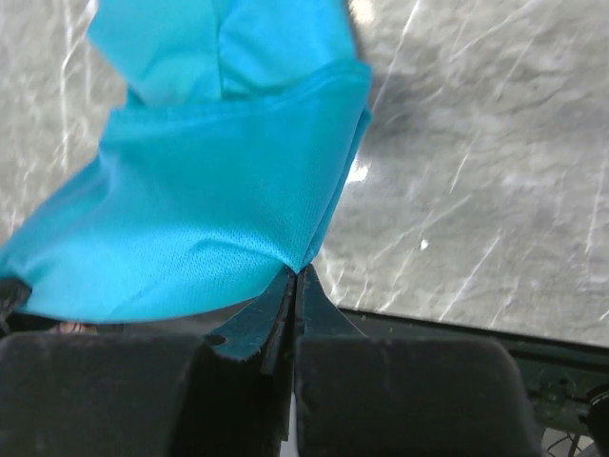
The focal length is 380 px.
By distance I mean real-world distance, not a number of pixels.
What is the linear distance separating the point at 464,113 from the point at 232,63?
172 mm

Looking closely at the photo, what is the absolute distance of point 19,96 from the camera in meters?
0.376

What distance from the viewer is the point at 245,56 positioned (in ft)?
0.897

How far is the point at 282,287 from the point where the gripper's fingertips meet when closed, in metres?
0.033

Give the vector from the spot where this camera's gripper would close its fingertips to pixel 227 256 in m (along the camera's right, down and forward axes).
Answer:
(-0.031, -0.006, 0.012)

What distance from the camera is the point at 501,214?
27.9 cm

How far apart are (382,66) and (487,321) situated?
0.224 meters

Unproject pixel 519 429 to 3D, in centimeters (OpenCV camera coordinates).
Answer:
(1.6, 1.6, 2.9)

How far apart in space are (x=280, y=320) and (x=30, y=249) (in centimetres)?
19.9

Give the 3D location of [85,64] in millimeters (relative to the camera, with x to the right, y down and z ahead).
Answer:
(-207, -148, 338)

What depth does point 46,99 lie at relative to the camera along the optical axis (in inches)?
14.45

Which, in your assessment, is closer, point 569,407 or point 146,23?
point 146,23

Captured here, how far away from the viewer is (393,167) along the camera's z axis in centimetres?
29.0

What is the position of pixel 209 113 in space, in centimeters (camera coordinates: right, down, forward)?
(-7.4, -8.2, 27.0)

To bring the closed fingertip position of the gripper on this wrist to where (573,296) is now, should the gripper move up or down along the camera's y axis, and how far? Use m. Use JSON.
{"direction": "down", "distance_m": 0.036}

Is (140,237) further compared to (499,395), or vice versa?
(140,237)

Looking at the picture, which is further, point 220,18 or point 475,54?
point 220,18

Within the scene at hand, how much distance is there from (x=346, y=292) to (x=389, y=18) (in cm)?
22.5

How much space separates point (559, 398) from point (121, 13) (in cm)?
48.2

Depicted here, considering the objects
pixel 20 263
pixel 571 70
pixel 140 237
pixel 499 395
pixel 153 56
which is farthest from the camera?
pixel 153 56

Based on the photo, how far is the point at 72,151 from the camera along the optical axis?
0.383 metres

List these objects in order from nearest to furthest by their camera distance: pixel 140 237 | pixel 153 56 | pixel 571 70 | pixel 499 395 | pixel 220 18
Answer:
pixel 499 395 < pixel 140 237 < pixel 571 70 < pixel 220 18 < pixel 153 56

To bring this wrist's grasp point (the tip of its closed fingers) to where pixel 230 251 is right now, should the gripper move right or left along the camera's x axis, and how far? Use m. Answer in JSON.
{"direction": "left", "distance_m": 0.029}

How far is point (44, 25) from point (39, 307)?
269 mm

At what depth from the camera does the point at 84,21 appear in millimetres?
322

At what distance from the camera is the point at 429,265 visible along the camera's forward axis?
12.29 inches

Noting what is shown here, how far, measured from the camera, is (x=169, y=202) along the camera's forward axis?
0.620ft
